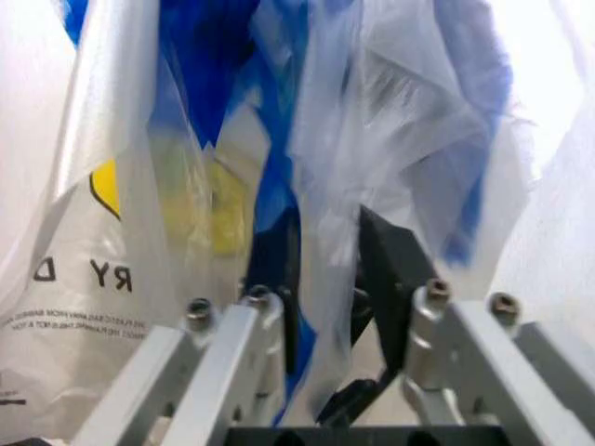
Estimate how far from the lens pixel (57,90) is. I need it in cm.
23.4 centimetres
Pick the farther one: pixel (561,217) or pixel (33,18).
pixel (33,18)
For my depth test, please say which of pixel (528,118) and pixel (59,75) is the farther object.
pixel (59,75)
